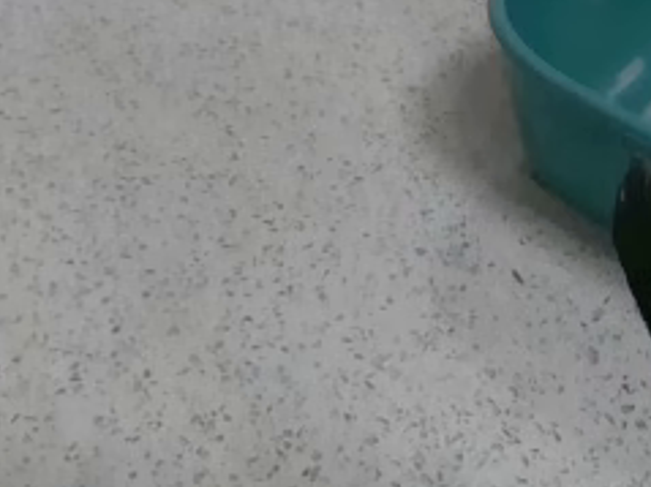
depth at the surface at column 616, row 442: 0.30 meters
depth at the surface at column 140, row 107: 0.40 meters
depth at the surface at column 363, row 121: 0.40 meters
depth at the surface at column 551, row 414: 0.30 meters
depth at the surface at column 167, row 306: 0.32 meters
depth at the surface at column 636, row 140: 0.30 meters
